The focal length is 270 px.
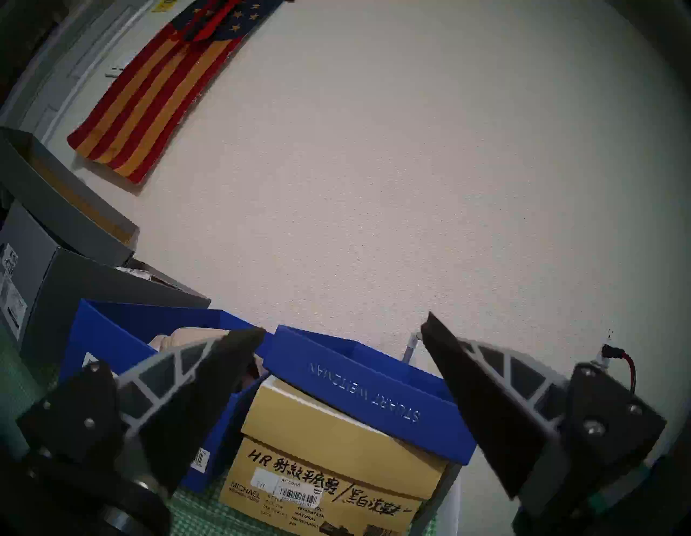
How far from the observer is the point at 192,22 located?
60.8 centimetres

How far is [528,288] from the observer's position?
50.7cm

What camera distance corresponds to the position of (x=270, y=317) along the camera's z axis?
1.683 ft

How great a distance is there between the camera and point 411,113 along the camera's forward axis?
1.885ft

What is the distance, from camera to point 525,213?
0.532 metres

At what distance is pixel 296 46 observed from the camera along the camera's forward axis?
616mm

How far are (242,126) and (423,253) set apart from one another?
1.631ft

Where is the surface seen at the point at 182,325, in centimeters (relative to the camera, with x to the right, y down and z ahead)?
(-22.7, 9.0, 35.6)

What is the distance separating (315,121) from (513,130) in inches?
18.50

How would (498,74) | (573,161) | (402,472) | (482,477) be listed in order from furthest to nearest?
(498,74) > (573,161) > (482,477) > (402,472)

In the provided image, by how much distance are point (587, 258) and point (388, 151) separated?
20.31 inches

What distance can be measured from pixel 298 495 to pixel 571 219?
0.717m

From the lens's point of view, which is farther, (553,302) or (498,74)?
(498,74)

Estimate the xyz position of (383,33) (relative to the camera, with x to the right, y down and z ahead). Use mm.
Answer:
(111, -613, 616)

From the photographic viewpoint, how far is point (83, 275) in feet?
0.670

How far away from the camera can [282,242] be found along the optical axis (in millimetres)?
536

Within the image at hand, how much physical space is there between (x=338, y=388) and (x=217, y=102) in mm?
707

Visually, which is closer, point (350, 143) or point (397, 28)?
point (350, 143)

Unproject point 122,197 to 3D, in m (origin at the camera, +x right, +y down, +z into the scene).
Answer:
(-0.532, -0.159, 0.564)

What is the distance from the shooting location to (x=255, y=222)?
0.545m

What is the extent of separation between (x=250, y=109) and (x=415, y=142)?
39.1cm

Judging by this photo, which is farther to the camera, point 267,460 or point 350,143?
point 350,143

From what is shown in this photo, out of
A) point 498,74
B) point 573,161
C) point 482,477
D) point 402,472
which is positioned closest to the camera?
point 402,472
